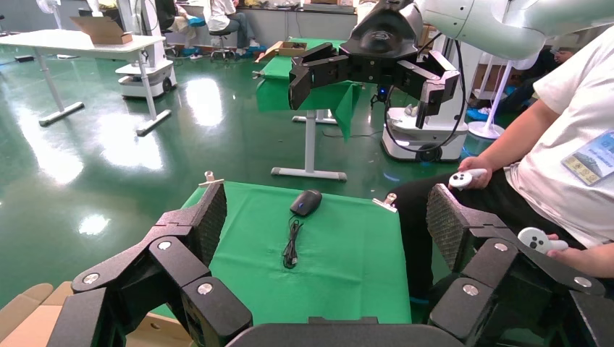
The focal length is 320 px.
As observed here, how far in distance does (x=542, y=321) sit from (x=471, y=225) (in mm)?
37

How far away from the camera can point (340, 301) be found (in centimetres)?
66.3

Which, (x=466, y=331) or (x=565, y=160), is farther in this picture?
(x=565, y=160)

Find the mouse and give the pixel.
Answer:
(307, 202)

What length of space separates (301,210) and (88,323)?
80.4cm

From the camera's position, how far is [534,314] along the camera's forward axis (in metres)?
0.098

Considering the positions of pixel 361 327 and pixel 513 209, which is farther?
pixel 513 209

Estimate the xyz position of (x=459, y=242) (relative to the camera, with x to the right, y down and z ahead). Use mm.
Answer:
(60, 26, 123)

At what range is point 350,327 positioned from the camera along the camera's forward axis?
2.83 inches

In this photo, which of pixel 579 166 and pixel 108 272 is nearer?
pixel 108 272

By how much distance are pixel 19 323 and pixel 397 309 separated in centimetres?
72.1

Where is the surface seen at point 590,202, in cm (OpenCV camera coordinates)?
(52.0, 4.7, 57.5)

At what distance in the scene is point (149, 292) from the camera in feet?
0.333

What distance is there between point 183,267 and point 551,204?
76.2 centimetres

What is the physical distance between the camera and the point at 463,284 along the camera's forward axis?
3.39 inches

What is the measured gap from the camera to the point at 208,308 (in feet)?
0.262

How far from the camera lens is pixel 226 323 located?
0.076 meters

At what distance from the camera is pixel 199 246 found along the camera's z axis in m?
0.122
